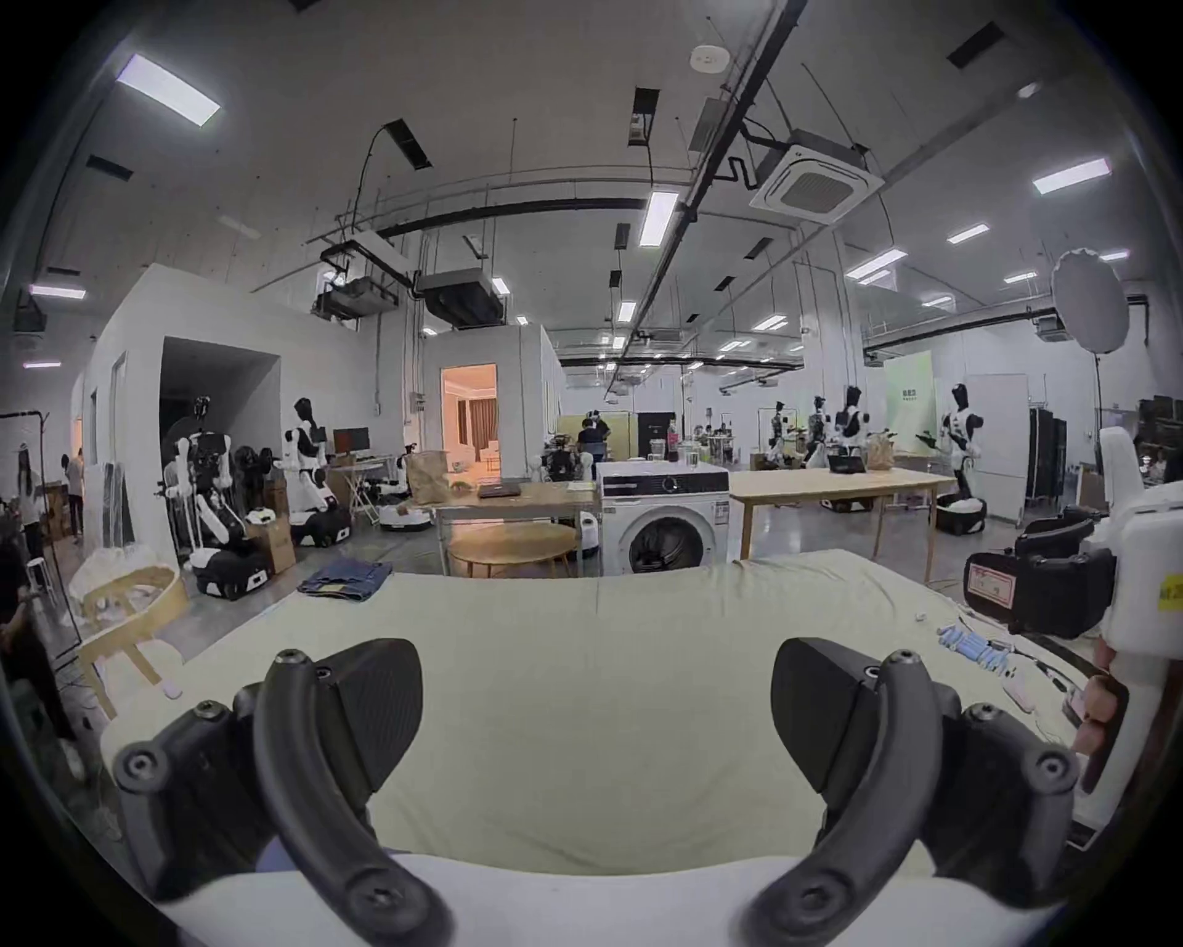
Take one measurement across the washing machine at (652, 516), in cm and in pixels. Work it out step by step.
True size ≈ 57.2 cm
Edges: (602, 518), (729, 513)
Apparent size = √((729 − 602)² + (518 − 513)²) = 127 px
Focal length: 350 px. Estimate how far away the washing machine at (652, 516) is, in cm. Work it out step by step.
Distance from the camera = focal length × true size ÷ apparent size = 350 × 57.2 ÷ 127 = 157.6 cm
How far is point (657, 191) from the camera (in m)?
2.67
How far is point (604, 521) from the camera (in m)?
1.50
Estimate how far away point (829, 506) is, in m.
3.72
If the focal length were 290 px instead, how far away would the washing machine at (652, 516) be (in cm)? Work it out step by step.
Distance from the camera = focal length × true size ÷ apparent size = 290 × 57.2 ÷ 127 = 130.6 cm
